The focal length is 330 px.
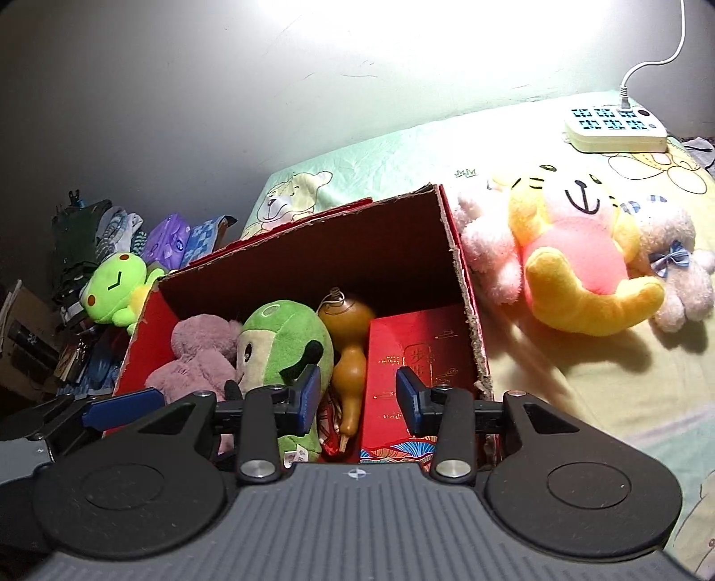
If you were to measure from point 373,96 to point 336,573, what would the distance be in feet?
2.08

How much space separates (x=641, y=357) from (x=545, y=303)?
121 mm

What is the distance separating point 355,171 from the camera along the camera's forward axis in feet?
1.76

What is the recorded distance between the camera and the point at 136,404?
0.16 meters

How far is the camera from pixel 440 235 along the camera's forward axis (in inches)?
9.84

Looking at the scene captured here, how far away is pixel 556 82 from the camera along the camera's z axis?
1.490 ft

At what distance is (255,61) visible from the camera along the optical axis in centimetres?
47.7

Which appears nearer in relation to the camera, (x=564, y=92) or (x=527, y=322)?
(x=527, y=322)

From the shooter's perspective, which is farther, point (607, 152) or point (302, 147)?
point (302, 147)

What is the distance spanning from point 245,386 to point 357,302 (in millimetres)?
120

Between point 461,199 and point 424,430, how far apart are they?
207 millimetres

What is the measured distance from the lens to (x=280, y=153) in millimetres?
636

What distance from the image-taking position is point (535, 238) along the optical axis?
0.24 meters

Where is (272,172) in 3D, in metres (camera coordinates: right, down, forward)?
(-0.187, -0.255, 0.674)

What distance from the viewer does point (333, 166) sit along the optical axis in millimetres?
577

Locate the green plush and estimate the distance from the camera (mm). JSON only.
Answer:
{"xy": [286, 349], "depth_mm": 220}

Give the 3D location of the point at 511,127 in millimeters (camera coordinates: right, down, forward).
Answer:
(248, -266, 457)

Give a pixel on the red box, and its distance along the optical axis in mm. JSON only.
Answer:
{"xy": [465, 286], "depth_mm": 164}

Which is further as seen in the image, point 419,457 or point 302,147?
point 302,147
